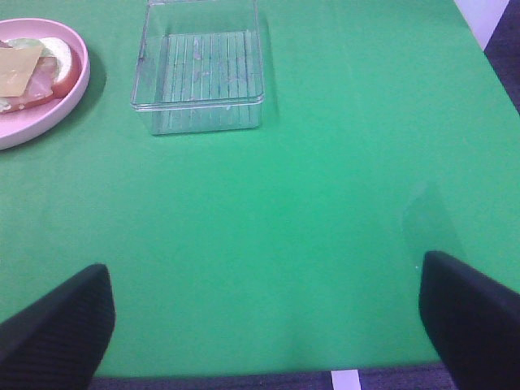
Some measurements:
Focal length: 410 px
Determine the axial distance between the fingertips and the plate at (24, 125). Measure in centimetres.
33.9 centimetres in the pointing direction.
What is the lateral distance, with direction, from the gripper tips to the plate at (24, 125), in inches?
Best guess: 9.7 inches left.
